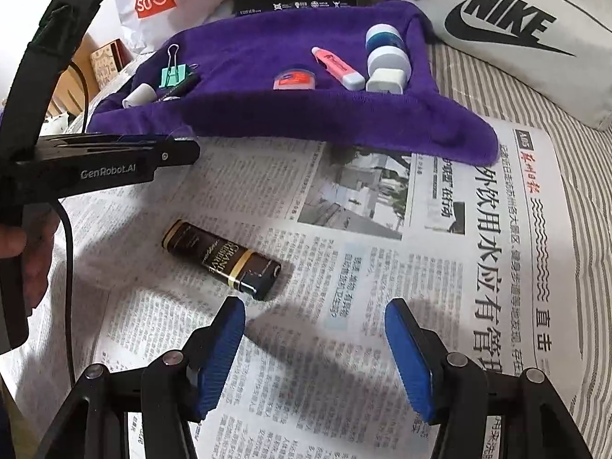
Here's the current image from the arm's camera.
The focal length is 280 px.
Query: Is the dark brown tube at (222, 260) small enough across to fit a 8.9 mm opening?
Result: no
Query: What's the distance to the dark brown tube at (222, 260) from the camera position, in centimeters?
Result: 14.4
